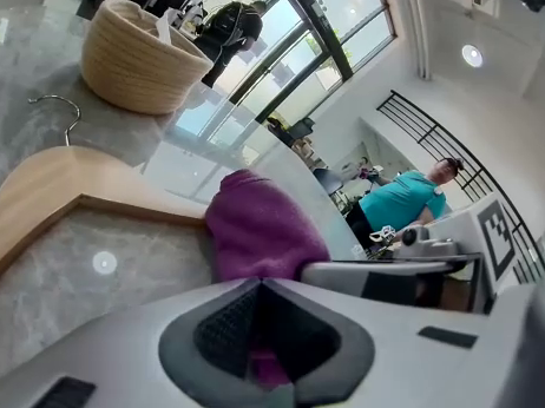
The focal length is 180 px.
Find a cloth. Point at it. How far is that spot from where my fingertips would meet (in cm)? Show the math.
Where the fingertips would meet: at (269, 272), depth ≈ 11.0 cm
Cloth: at (262, 231), depth ≈ 13.4 cm
Ahead = object depth − fingertip depth = 13.4 − 11.0 = 2.4 cm
Right of the fingertips ≈ -0.4 cm
Down from the fingertips ≈ -2.2 cm
Distance = √(ahead² + right² + down²) = √(2.4² + (-0.4)² + (-2.2)²) = 3.3 cm
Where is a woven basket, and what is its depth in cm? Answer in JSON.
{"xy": [142, 74], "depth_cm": 14.5}
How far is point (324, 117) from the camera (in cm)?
396.2
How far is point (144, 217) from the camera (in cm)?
11.9
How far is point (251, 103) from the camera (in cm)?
351.1
